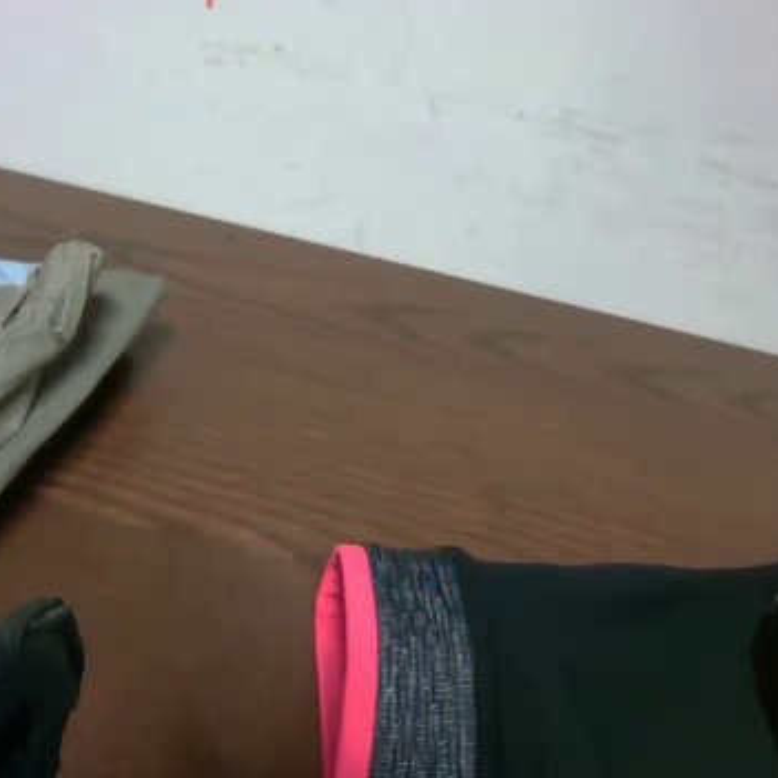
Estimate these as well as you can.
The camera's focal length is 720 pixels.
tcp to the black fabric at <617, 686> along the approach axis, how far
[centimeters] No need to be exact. ~14 cm
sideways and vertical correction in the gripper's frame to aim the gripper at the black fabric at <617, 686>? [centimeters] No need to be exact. right by 8 cm / down by 17 cm
